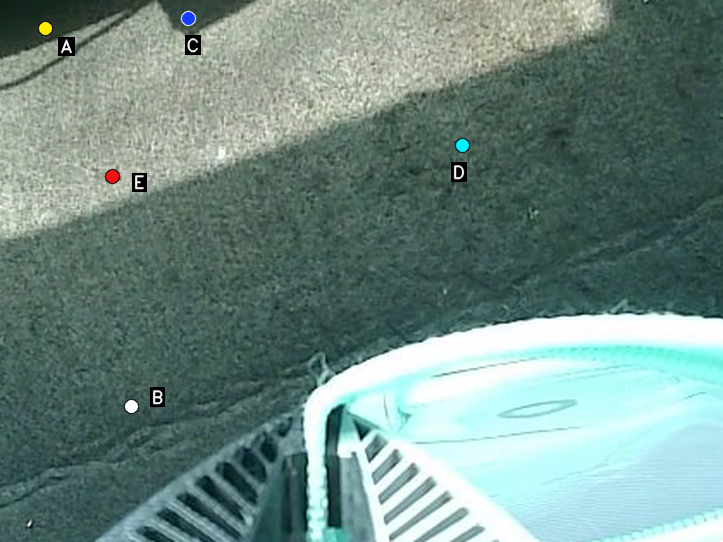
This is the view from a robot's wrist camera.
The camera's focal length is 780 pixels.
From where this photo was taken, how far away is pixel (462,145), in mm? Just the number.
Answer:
273
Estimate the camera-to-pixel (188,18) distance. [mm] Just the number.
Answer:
274
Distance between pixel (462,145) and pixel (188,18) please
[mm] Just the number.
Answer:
103
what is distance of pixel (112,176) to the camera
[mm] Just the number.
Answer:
280
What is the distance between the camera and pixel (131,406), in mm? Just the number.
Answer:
282
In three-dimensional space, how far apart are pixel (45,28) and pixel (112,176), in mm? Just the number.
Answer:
55
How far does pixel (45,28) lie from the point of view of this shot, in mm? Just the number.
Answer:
279
